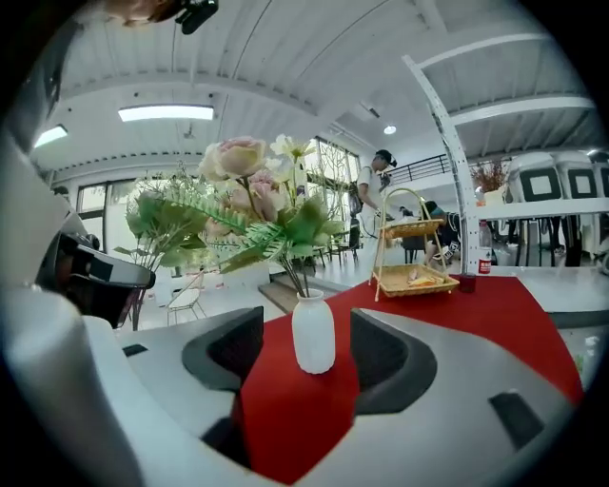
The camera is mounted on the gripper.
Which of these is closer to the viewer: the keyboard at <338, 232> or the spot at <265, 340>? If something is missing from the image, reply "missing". missing
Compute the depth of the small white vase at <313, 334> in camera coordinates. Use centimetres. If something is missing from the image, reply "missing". About 16.6 cm
